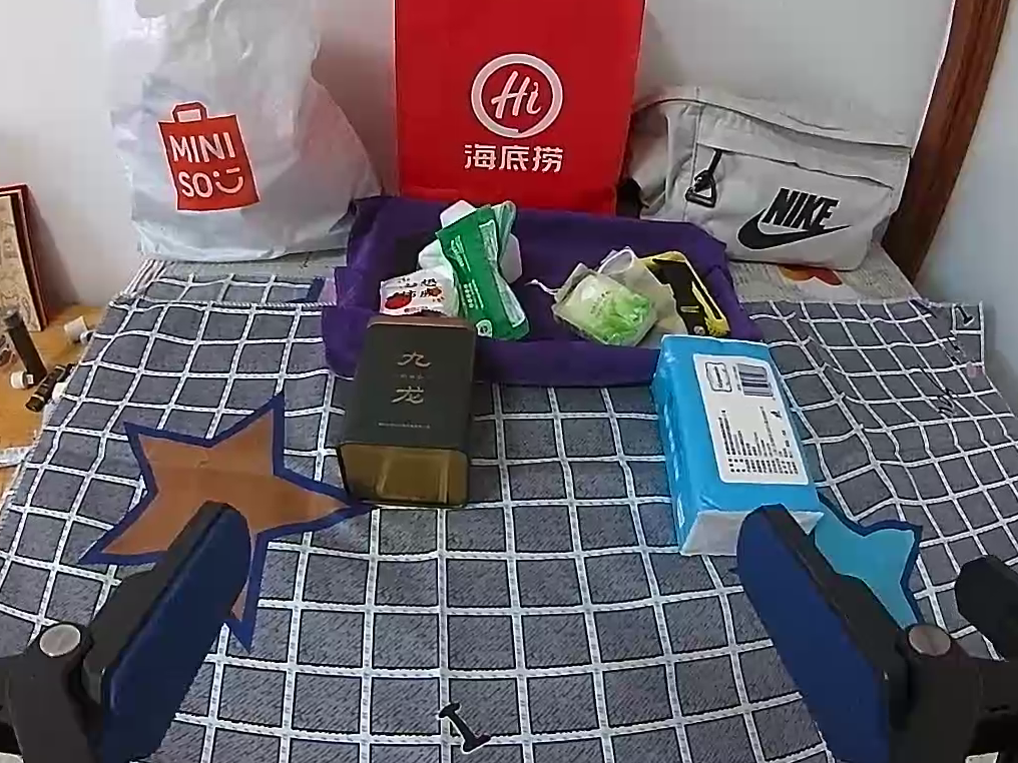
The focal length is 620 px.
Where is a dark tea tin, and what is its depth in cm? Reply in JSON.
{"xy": [410, 409], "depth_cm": 37.1}
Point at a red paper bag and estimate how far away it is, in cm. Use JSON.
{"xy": [515, 83], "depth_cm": 53.7}
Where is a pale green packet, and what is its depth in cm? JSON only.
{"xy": [605, 308], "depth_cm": 50.2}
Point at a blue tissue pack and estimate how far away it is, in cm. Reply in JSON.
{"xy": [735, 439], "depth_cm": 37.3}
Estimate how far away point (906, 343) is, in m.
0.56
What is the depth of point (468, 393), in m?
0.39
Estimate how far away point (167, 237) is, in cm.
55.7
